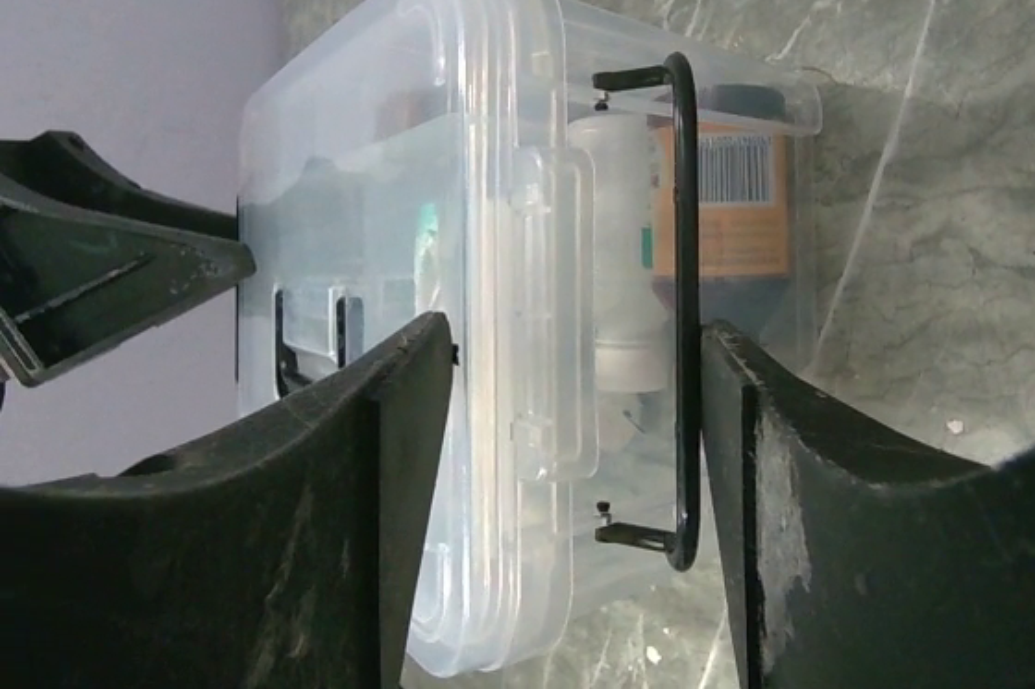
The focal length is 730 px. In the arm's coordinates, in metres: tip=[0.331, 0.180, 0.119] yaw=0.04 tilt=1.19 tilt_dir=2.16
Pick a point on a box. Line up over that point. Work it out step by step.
Box: pixel (437, 159)
Going straight down, the gripper lands at: (590, 324)
Gap right in the picture ≈ -0.028 m
Gap up in the picture ≈ 0.035 m
Picture right, in the arm's axes = (cos(yaw), sin(yaw)) = (cos(0.04), sin(0.04)) = (0.999, 0.040)
Picture up, in the arm's axes = (-sin(yaw), cos(yaw)) = (-0.040, 0.999)
Move = gap right × picture right + gap up × picture up = -0.028 × (0.999, 0.040) + 0.035 × (-0.040, 0.999) = (-0.029, 0.034) m
Goal = tip + move = (0.331, 0.180) + (-0.029, 0.034) = (0.302, 0.214) m
Length of the move = √((-0.029)² + 0.034²) = 0.045 m
Lined up to begin with (within 0.02 m)? 0.045 ≥ 0.02, so no
